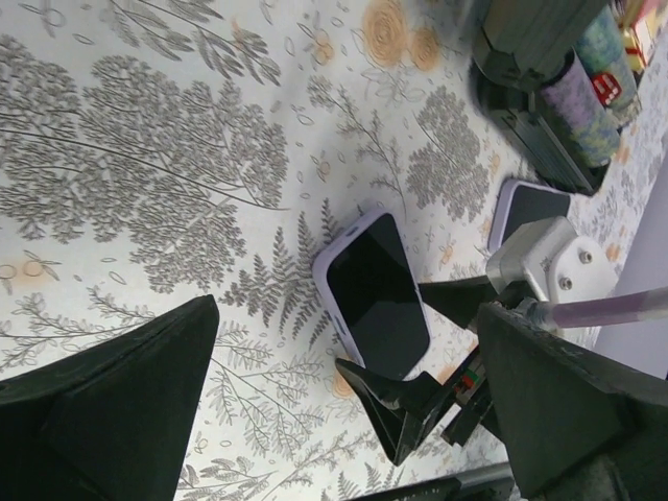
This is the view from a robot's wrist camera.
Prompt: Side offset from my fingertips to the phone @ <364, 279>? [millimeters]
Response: right 12 millimeters

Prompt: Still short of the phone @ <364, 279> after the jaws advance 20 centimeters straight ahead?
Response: no

